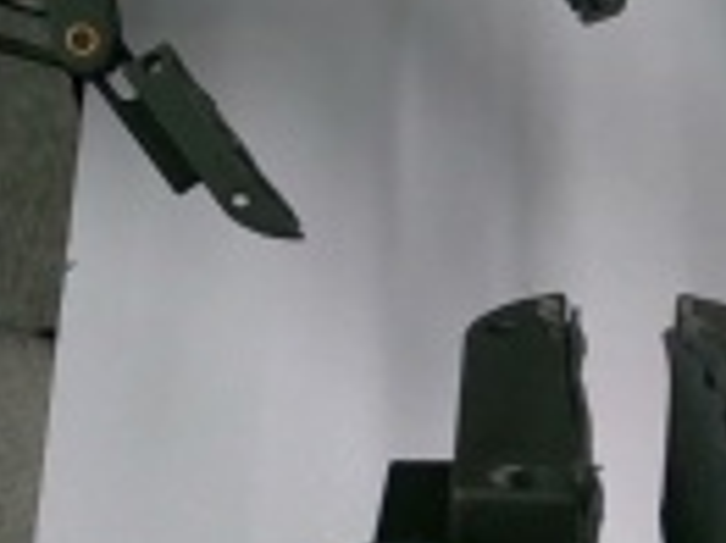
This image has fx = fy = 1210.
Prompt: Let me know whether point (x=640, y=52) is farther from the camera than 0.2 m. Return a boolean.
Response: true

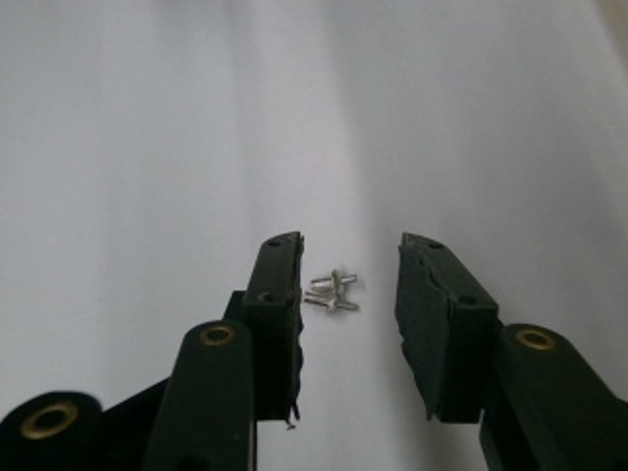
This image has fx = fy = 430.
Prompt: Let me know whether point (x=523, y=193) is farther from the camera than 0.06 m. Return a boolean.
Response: true

